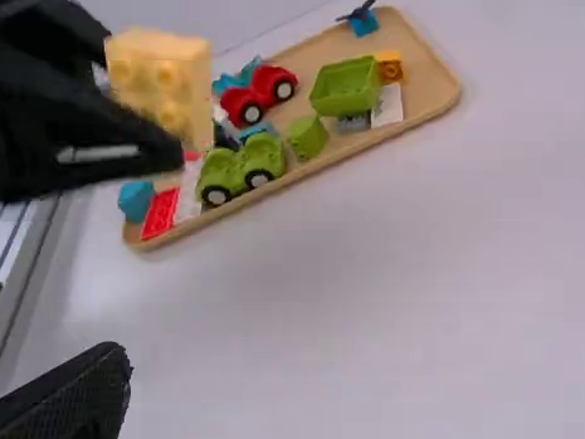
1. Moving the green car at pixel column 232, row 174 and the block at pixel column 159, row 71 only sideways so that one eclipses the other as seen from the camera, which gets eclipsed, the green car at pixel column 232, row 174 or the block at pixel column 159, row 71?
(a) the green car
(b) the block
a
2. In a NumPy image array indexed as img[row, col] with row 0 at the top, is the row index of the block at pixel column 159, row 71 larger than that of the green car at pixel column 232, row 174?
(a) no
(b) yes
a
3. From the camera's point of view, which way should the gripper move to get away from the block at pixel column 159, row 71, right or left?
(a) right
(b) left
a
